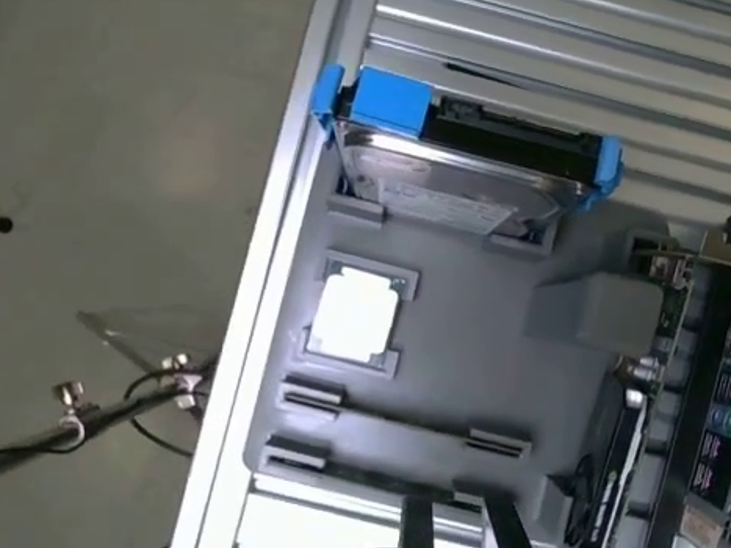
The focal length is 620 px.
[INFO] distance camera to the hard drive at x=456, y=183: 0.247 metres
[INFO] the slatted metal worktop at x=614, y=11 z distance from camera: 0.380 metres
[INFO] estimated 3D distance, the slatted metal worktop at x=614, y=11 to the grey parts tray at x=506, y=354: 0.227 metres
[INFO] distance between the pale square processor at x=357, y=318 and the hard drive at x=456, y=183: 0.128 metres
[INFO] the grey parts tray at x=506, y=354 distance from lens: 0.361 metres
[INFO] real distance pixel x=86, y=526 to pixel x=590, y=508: 1.197 metres
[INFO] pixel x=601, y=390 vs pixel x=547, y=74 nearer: Pixel x=601, y=390
